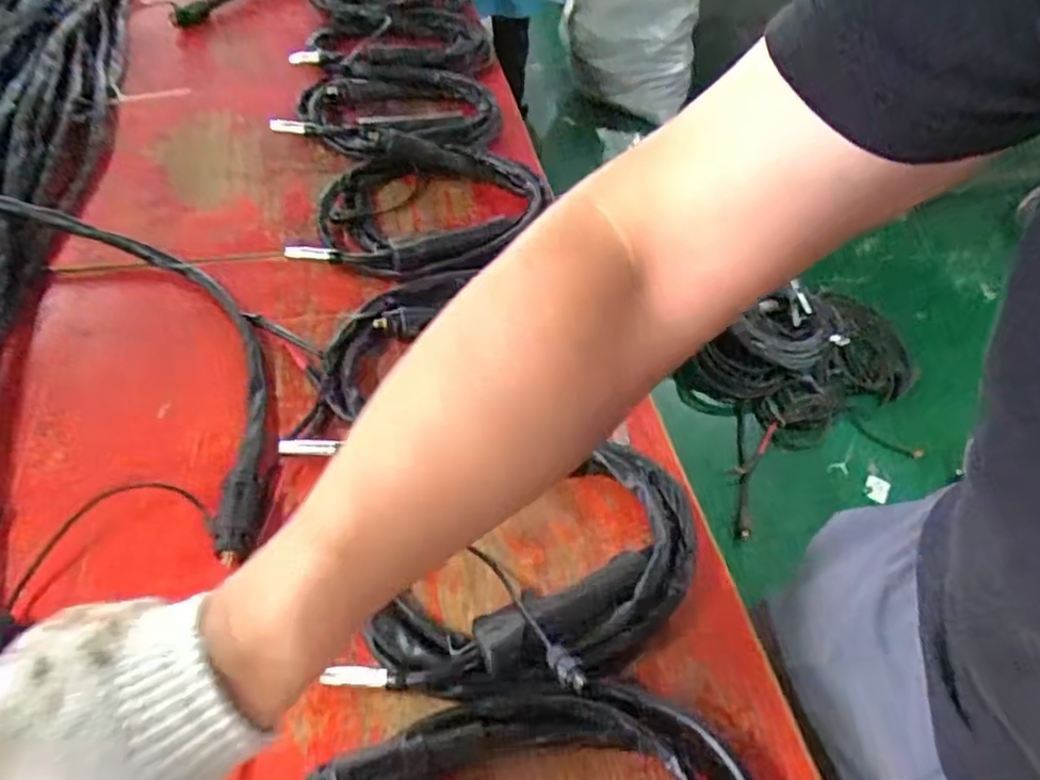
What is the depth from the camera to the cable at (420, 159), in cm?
89.4
